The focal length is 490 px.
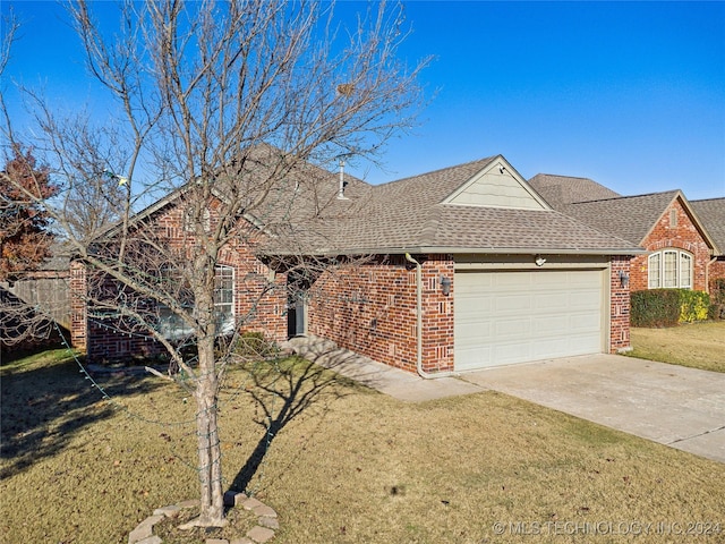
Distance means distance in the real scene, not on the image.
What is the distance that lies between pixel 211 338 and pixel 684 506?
4.53m

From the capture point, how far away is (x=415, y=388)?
8805mm

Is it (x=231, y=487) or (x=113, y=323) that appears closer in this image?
(x=231, y=487)

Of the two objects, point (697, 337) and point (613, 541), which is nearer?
point (613, 541)

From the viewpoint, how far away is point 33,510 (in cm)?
452

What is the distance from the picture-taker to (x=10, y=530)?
13.7ft

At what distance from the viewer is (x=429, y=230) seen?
33.4ft

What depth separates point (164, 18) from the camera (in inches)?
155

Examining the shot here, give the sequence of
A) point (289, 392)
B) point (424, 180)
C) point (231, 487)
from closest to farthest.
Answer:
point (231, 487) < point (289, 392) < point (424, 180)

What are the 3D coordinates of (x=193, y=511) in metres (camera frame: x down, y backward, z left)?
(2.12, -4.38, 1.50)

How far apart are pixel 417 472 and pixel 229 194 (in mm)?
3486

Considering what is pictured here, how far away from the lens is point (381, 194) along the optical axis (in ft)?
53.0

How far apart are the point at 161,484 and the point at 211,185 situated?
311 centimetres

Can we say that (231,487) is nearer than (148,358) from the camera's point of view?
Yes

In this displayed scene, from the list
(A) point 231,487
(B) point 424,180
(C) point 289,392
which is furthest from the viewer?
(B) point 424,180

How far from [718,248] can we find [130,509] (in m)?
24.3

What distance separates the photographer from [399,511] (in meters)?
4.50

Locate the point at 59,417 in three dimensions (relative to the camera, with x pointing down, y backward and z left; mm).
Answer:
(2123, -7211, 4420)

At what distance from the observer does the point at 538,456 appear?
18.8 feet

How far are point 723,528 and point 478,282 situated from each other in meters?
6.55

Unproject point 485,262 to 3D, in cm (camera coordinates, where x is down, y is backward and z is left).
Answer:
(-20, -1038, -258)

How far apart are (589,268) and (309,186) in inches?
345

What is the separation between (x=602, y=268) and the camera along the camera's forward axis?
39.4ft
